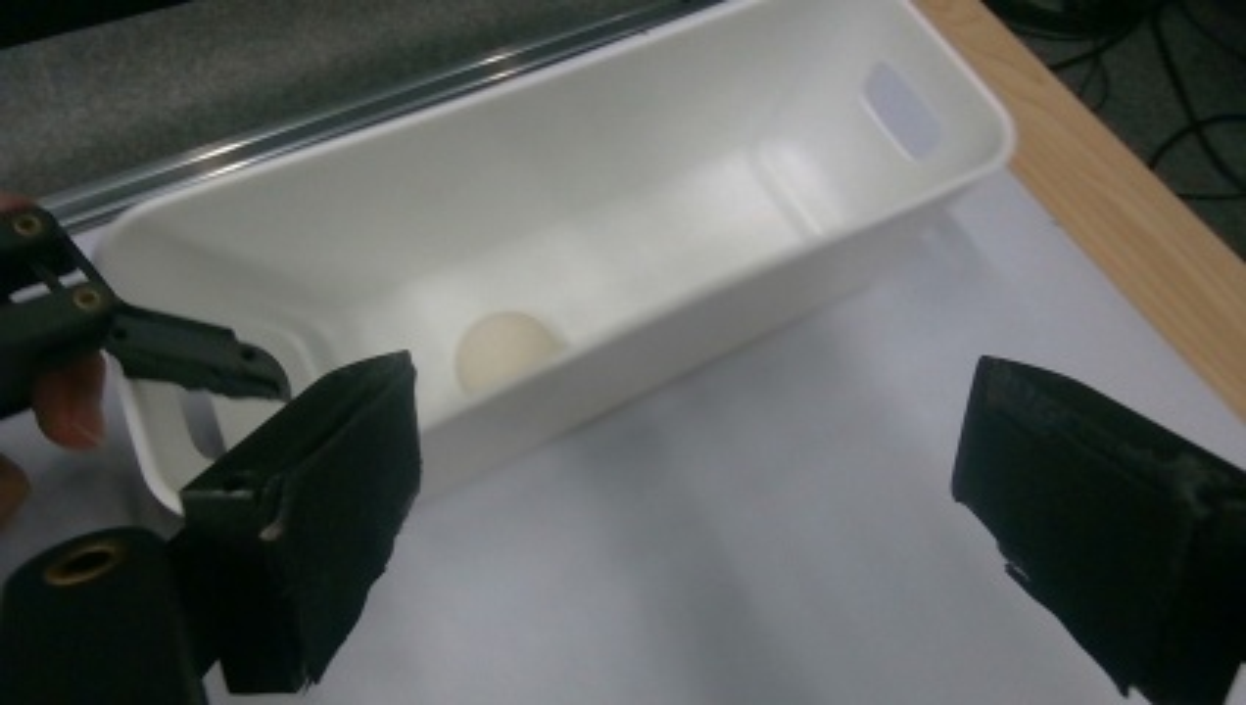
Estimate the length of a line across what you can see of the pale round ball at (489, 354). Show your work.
Physical size: about 4.1 cm
Opposite edges: (457, 371), (543, 328)
Size in pixels = sqrt((543 - 457)^2 + (371 - 328)^2) = 96 px
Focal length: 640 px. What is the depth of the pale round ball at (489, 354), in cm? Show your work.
Distance = focal length * physical size / size in pixels = 640 * 4.1 / 96 = 27.3 cm
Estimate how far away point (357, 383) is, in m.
0.079
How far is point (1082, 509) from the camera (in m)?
0.071
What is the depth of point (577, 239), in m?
0.293
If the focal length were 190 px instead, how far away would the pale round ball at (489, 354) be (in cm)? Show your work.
Distance = focal length * physical size / size in pixels = 190 * 4.1 / 96 = 8.1 cm
